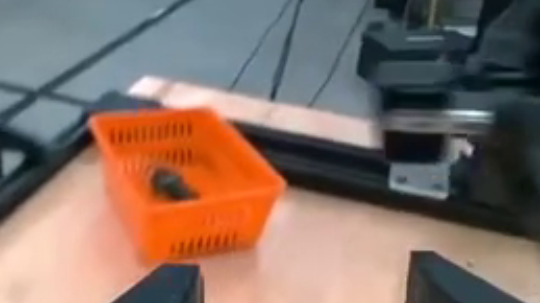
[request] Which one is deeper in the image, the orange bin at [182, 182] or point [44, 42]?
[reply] It's point [44, 42].
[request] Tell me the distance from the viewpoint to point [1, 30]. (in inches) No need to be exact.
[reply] Depth: 130 inches.
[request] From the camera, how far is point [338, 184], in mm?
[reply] About 597 millimeters.
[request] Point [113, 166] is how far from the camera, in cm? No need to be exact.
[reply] That's 51 centimeters.
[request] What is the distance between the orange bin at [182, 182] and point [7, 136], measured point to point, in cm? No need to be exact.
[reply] They're about 15 centimeters apart.
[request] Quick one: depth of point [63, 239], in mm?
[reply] About 500 millimeters.
